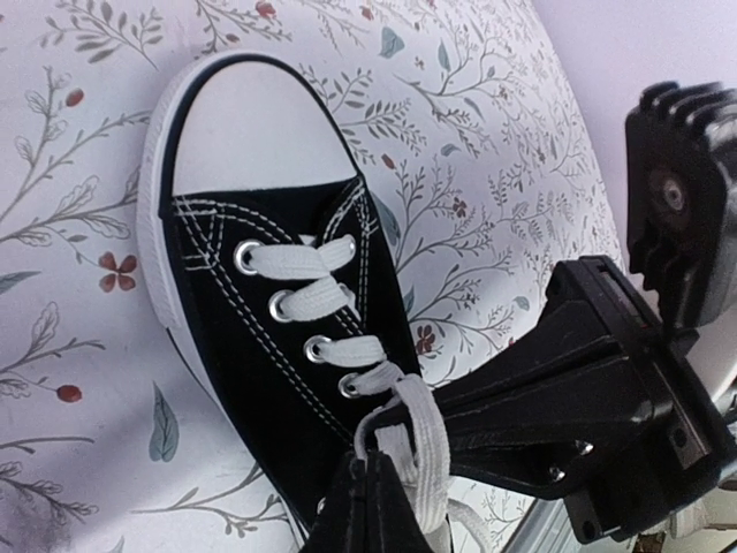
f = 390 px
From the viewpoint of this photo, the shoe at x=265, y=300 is eleven centimetres away.
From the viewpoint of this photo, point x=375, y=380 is twelve centimetres away.
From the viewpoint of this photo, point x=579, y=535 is eleven centimetres away.
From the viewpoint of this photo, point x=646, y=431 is nine centimetres away.
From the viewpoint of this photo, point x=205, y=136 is ten centimetres away.
